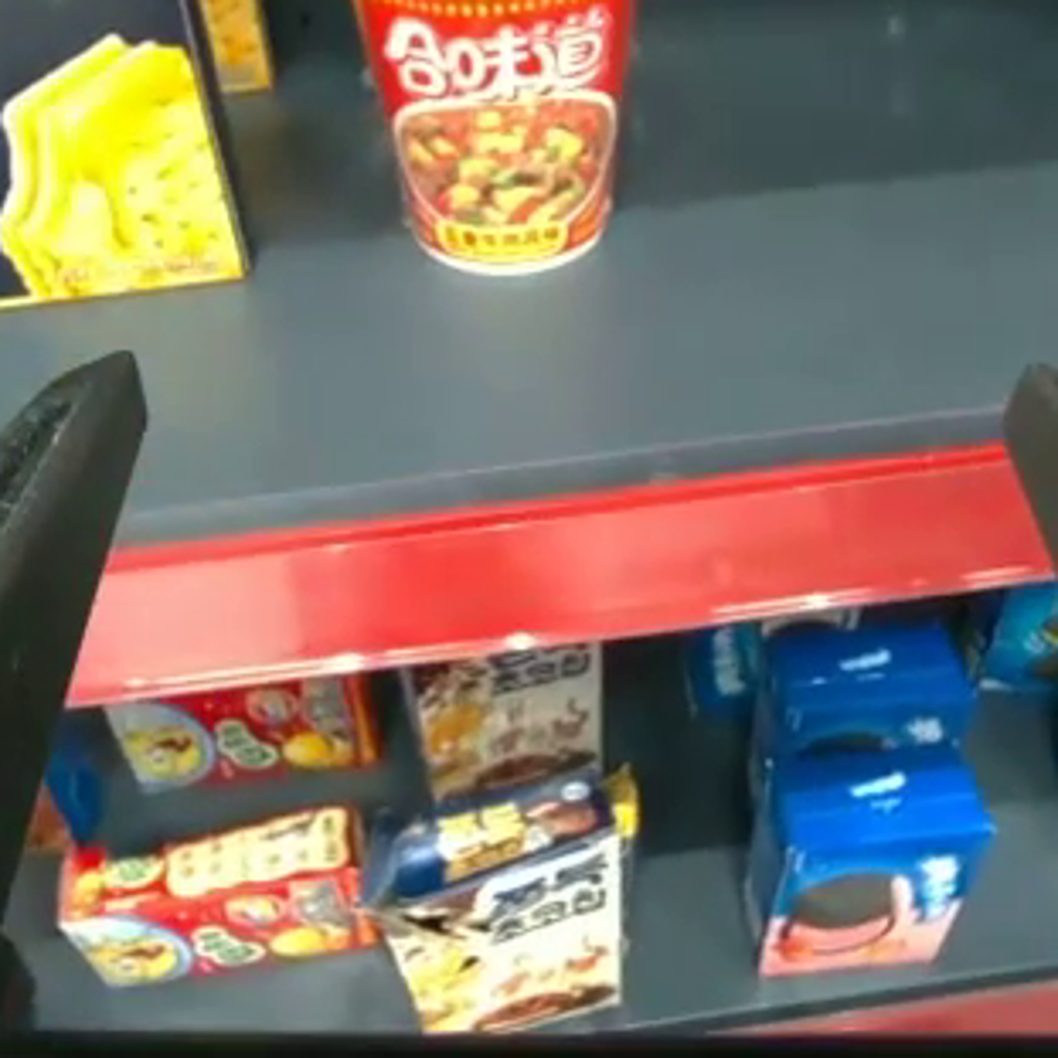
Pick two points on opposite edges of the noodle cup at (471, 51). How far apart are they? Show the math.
True size ≈ 7.6 cm
Edges: (362, 34), (624, 77)
Size in the image = √((624 − 362)² + (77 − 34)²) = 266 px
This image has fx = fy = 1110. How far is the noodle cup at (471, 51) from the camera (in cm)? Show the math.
Distance = focal length × true size ÷ size in the image = 1110 × 7.6 ÷ 266 = 31.7 cm
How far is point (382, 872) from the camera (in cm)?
49.3
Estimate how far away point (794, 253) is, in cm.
36.0
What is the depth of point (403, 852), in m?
0.50
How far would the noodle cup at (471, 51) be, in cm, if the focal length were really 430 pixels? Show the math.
Distance = focal length × true size ÷ size in the image = 430 × 7.6 ÷ 266 = 12.3 cm
